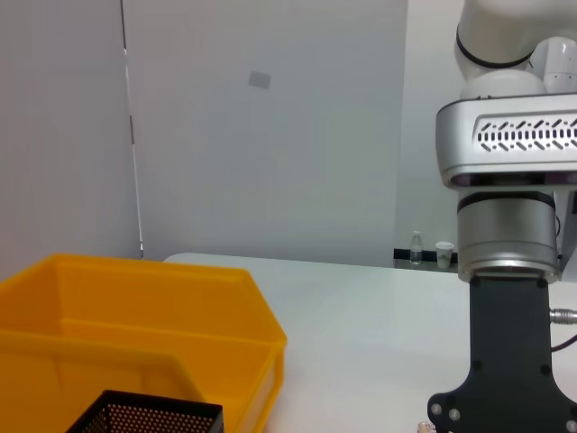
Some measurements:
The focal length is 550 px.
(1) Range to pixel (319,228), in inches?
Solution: 33.0 inches
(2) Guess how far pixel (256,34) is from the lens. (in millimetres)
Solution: 769 millimetres
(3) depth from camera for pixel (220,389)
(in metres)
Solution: 0.481 metres
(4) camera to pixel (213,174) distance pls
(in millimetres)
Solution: 835 millimetres
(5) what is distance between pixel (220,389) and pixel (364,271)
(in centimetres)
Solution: 34.1 centimetres
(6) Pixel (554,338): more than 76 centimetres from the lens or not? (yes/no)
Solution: no
